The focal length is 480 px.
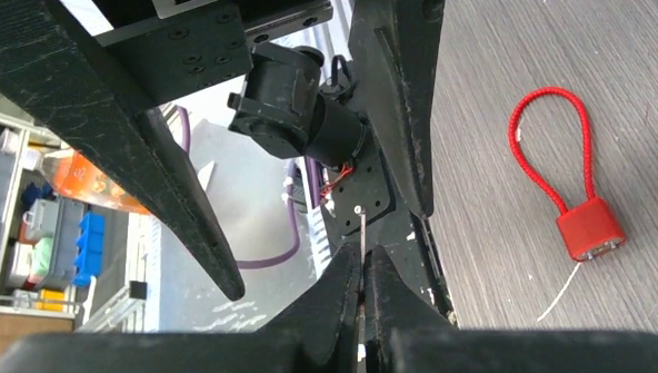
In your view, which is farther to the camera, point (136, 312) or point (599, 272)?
point (136, 312)

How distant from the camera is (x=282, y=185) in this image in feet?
1.927

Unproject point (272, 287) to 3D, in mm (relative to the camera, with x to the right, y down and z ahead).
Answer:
(-61, 113, 539)

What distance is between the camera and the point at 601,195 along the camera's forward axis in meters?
0.310

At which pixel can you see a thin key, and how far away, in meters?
(361, 227), 0.455 meters

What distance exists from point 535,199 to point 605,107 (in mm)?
81

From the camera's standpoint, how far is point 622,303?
28.2 centimetres

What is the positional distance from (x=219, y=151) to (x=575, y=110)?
52.0 centimetres

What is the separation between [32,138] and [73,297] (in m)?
1.359

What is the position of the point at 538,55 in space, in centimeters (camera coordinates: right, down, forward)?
(17.1, -10.7, 37.8)

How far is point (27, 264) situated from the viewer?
3.404m

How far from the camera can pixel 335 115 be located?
469 millimetres

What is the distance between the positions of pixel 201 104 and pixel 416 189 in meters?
0.284

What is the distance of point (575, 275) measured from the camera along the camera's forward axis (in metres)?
0.308

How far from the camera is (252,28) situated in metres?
0.175

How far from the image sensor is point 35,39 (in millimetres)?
102

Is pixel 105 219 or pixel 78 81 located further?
pixel 105 219

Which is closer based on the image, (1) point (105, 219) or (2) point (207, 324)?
(2) point (207, 324)
